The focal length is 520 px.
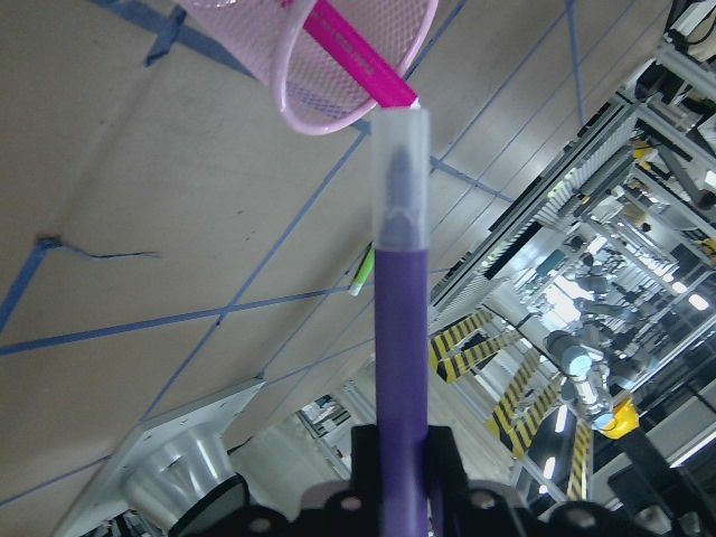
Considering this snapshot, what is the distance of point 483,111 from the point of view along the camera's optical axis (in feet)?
2.24

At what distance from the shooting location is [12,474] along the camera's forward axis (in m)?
0.48

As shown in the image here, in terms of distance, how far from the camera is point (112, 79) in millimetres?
258

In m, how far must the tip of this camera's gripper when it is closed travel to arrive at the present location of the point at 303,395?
1.11

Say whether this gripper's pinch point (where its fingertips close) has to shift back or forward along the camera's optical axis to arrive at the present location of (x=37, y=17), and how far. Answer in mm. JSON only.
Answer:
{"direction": "forward", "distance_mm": 51}

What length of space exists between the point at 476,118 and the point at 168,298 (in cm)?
45.3

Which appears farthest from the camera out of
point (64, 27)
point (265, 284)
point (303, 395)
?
point (303, 395)

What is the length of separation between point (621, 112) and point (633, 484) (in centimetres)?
174.4

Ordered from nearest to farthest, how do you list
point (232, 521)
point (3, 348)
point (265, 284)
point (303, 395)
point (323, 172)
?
point (232, 521) < point (3, 348) < point (323, 172) < point (265, 284) < point (303, 395)

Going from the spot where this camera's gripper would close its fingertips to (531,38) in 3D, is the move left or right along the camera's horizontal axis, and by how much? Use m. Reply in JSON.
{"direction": "right", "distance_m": 0.191}

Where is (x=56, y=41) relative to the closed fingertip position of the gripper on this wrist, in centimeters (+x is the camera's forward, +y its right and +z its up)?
(6.4, -14.5, 15.7)

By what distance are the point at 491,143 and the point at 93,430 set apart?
26.34 inches

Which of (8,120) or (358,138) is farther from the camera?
(358,138)

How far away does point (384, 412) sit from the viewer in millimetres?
141

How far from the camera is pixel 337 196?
0.55m

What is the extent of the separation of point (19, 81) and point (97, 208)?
100 millimetres

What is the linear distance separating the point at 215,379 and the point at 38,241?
43.0cm

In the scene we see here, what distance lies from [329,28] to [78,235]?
204 mm

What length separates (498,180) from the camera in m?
1.05

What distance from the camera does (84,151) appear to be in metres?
0.28

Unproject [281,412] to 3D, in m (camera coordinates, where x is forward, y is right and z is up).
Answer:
(1.188, -0.182, -0.324)

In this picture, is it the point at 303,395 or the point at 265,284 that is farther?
the point at 303,395

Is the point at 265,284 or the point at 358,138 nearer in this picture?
the point at 358,138

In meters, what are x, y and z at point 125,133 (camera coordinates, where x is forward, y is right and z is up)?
(0.287, -0.130, 0.076)

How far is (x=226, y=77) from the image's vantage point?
31.1 centimetres

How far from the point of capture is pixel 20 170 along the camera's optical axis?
0.843 ft

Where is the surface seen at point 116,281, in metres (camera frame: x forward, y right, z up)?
(0.381, -0.179, -0.008)
